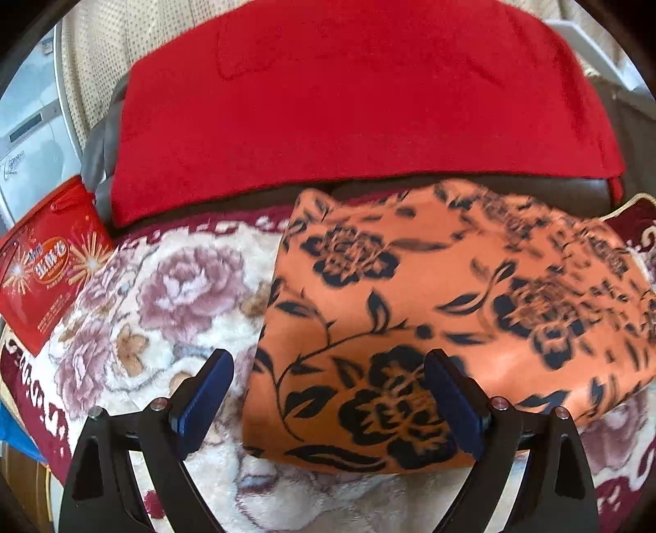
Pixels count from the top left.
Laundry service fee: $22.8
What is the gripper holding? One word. Nothing
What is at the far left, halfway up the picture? A shiny red packet
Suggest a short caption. Gripper reaching toward folded floral fabric
closer to camera: the red cloth located at (349, 102) or the orange cloth located at (431, 311)? The orange cloth.
Check: the point at (449, 308) nearer than 20 cm to camera? Yep.
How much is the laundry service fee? $22.8
